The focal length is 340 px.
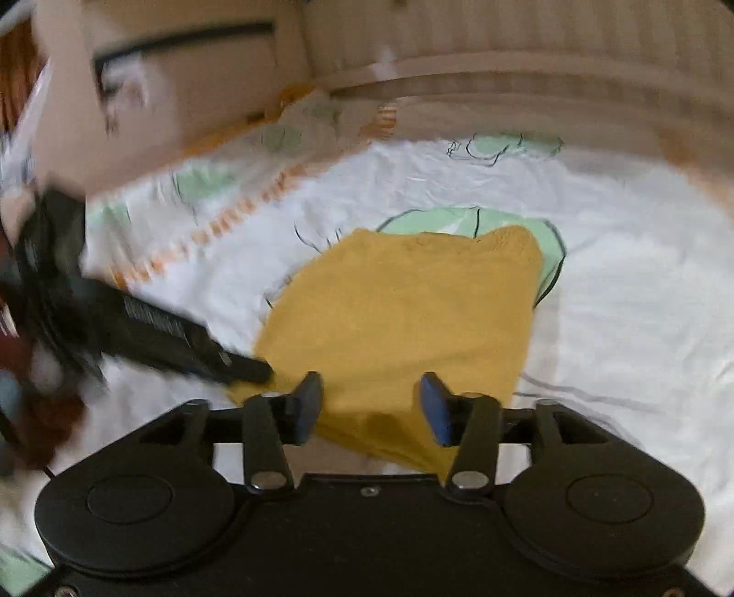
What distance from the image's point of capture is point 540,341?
0.667 ft

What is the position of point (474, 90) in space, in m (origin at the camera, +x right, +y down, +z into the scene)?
(0.299, -0.639, 0.848)

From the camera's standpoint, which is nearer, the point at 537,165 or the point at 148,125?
the point at 537,165

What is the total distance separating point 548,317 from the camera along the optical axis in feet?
0.72

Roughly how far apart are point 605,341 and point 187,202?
2.299 feet

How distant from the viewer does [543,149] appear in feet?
1.79

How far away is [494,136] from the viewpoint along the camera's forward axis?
0.66 metres

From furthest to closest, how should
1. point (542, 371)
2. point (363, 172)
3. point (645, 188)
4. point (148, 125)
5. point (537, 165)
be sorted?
point (148, 125) > point (363, 172) > point (537, 165) > point (645, 188) > point (542, 371)

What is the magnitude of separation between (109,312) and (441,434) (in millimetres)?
136

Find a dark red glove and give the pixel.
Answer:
(27, 413)

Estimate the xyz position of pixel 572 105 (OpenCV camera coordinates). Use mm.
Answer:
(516, -518, 672)

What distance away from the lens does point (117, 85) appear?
1.937 ft

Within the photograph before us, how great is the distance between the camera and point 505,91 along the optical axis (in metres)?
0.80

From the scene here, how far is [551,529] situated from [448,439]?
0.170 ft

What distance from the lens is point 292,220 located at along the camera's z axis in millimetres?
455

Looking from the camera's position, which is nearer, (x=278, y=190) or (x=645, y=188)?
(x=645, y=188)

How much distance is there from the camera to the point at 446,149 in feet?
2.15
